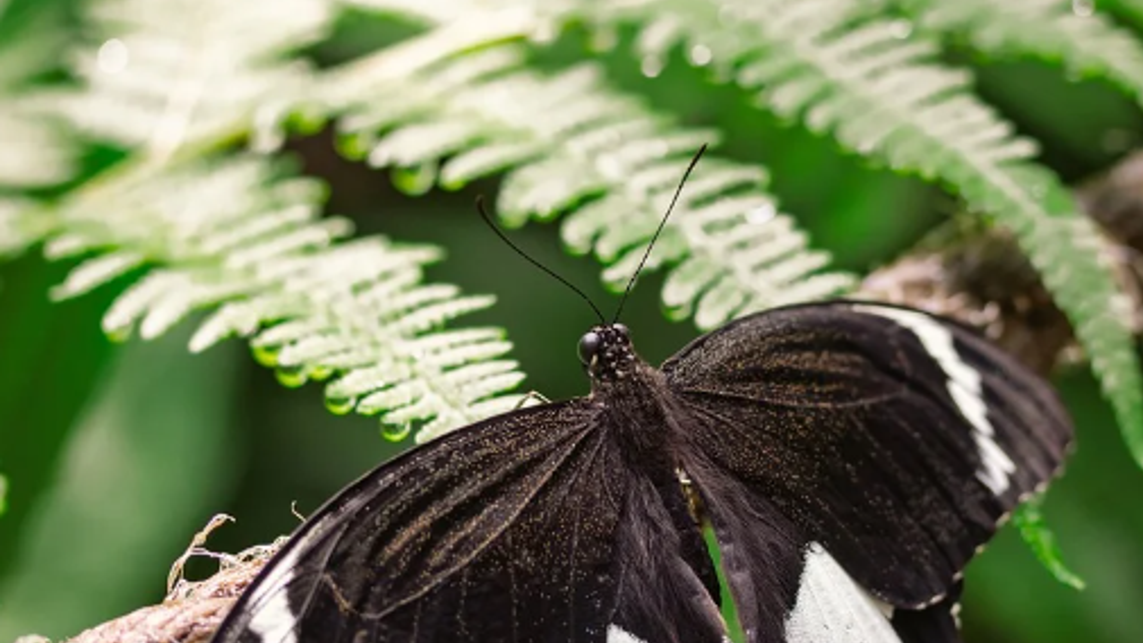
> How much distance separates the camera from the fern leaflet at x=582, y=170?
I'd say 26.9 cm.
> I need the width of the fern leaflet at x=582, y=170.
roughly 1.9 cm
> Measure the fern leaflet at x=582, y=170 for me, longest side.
I'd say 6.6 cm.
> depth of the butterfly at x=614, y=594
About 24.2 cm.
